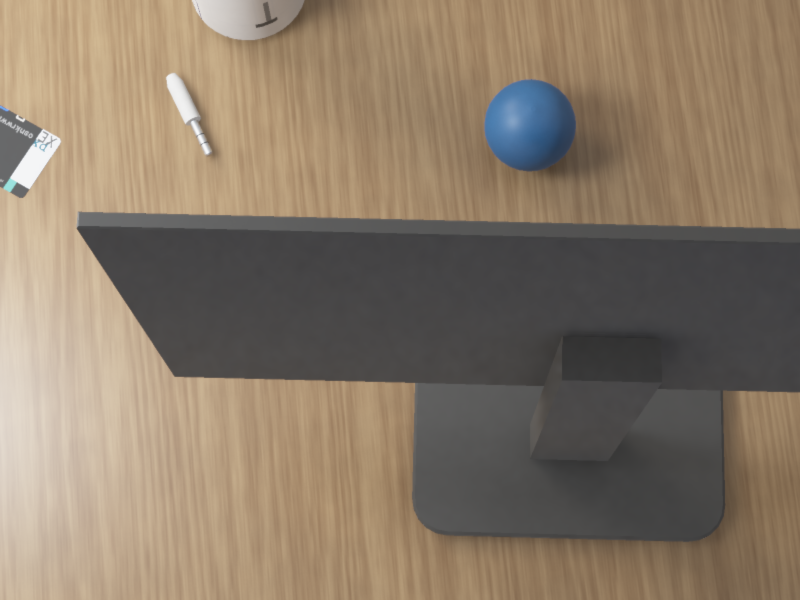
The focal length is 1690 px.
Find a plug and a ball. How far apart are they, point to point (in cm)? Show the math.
Plug: at (187, 110), depth ≈ 125.9 cm
Ball: at (530, 125), depth ≈ 119.9 cm
Difference across the image ≈ 25.2 cm
Depth difference = 125.9 − 119.9 = 6.0 cm
Total distance = √(difference across the image² + depth difference²) = √(25.2² + 6.0²) = 25.9 cm
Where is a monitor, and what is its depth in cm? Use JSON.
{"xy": [492, 330], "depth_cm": 93.6}
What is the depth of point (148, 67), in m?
1.282
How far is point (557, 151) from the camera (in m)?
1.213
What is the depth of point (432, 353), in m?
0.996
